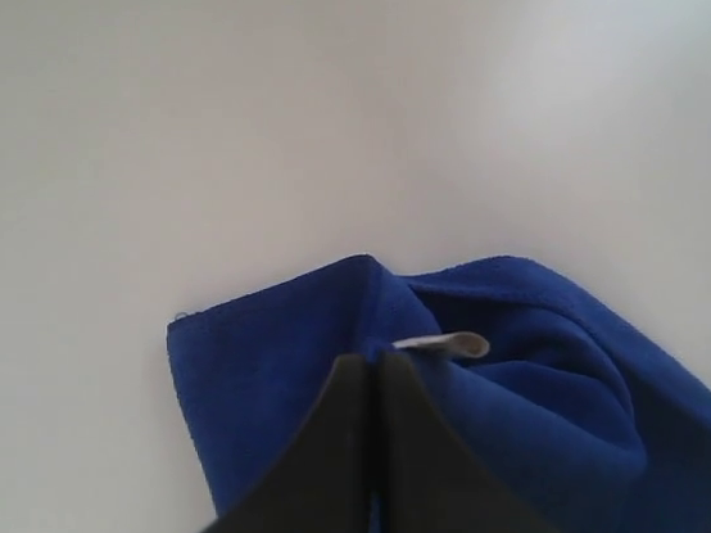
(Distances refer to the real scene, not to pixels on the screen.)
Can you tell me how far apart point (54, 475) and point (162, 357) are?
0.065 meters

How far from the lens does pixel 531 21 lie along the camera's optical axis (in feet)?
1.289

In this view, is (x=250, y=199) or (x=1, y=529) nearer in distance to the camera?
(x=1, y=529)

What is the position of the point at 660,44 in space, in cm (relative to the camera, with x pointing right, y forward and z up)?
(19.1, 39.1, 13.9)

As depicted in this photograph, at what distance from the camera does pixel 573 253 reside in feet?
1.090

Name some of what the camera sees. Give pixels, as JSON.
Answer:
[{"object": "small white tag", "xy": [449, 343]}, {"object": "blue towel", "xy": [546, 403]}]

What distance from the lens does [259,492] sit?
0.075 meters

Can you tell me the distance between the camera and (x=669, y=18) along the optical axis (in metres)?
0.399

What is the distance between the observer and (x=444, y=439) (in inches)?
3.43

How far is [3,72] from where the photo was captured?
36.1cm

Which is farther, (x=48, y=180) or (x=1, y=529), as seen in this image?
(x=48, y=180)

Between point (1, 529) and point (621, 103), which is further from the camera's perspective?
point (621, 103)

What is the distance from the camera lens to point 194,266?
1.070 feet

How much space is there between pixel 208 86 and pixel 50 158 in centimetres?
9.4

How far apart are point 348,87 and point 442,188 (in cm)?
8.4

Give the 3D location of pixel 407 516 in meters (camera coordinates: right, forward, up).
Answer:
(0.006, 0.070, -0.027)

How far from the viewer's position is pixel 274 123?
1.181 ft

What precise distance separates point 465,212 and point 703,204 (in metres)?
0.134
